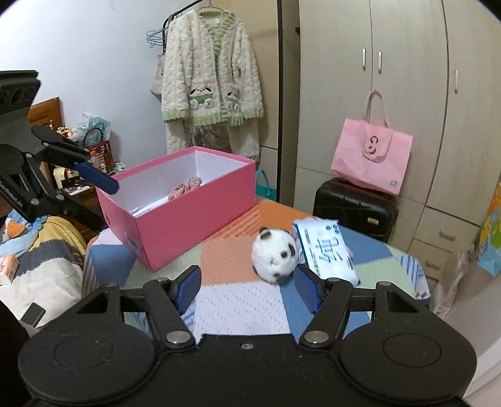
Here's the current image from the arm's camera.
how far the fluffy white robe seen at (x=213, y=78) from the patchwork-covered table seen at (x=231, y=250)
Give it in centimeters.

About 94.3 centimeters

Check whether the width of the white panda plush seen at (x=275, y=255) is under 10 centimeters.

Yes

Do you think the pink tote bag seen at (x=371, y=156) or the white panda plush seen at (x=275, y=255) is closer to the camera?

The white panda plush

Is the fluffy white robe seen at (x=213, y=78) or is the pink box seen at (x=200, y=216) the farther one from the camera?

The fluffy white robe

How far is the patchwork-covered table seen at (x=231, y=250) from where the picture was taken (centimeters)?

About 41.2 centimeters

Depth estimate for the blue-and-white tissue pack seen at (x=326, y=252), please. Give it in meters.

About 0.343 meters

